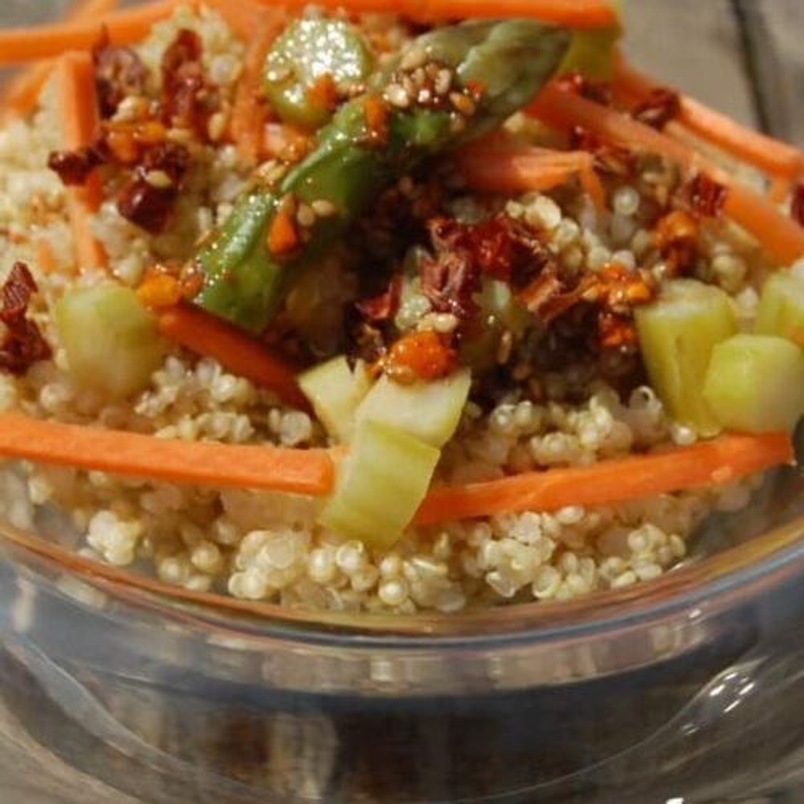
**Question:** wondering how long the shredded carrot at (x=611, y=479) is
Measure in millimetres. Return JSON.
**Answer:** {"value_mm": 45}

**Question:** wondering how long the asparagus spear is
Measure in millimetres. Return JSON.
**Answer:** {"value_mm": 54}

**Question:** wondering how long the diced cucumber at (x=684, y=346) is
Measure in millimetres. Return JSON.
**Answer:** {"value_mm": 18}

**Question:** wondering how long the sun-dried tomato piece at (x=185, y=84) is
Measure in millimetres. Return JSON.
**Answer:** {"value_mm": 13}

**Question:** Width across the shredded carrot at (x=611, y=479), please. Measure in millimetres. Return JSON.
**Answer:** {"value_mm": 5}

